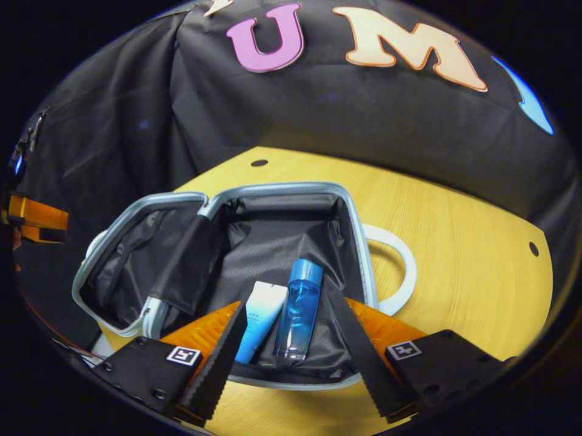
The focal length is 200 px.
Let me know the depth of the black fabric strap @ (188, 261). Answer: About 21.1 centimetres from the camera.
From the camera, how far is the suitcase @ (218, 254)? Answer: Looks like 25.9 centimetres.
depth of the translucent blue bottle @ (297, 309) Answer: The translucent blue bottle @ (297, 309) sits about 18.3 centimetres away.
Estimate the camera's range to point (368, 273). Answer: Roughly 18.1 centimetres from the viewpoint.
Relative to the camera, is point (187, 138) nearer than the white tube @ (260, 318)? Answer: No
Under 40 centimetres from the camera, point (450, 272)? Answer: Yes
